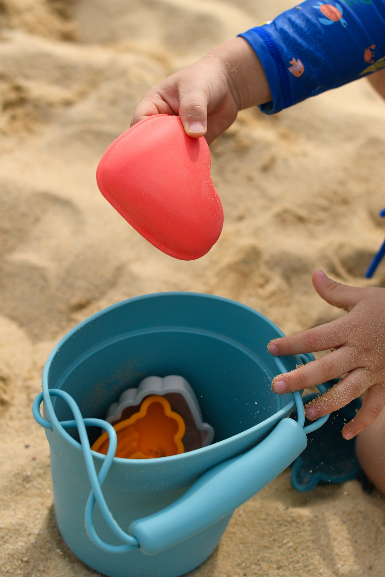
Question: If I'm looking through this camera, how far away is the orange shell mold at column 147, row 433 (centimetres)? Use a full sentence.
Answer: From where the picture was taken, the orange shell mold at column 147, row 433 is about 51.7cm away.

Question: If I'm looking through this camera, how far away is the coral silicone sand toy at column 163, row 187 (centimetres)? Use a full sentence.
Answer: From where the picture was taken, the coral silicone sand toy at column 163, row 187 is about 40.6cm away.

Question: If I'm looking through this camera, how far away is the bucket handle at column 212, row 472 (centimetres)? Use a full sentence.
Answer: From where the picture was taken, the bucket handle at column 212, row 472 is about 38.6cm away.

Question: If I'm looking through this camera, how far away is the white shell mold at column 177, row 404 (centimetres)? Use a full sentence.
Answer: From where the picture was taken, the white shell mold at column 177, row 404 is about 53.0cm away.

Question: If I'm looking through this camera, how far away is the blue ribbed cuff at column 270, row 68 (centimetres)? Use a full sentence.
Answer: From where the picture was taken, the blue ribbed cuff at column 270, row 68 is about 53.8cm away.

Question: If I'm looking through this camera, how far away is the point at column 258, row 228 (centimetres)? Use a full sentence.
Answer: From where the picture was taken, the point at column 258, row 228 is about 72.0cm away.

